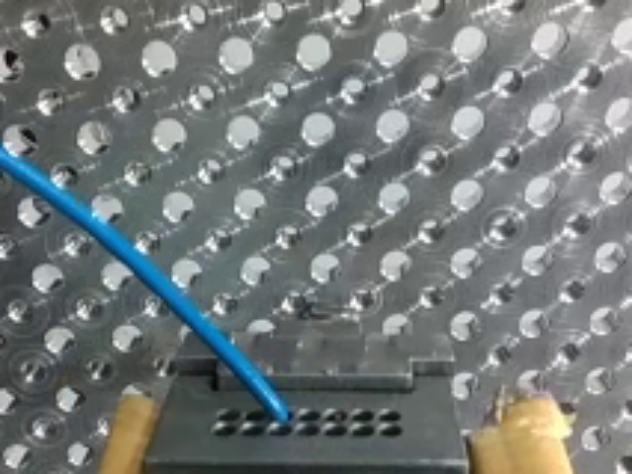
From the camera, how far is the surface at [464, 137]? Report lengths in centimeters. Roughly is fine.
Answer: 25 cm.
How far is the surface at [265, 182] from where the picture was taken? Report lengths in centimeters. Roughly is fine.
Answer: 26 cm.
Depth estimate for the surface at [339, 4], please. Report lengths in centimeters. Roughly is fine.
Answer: 24 cm.
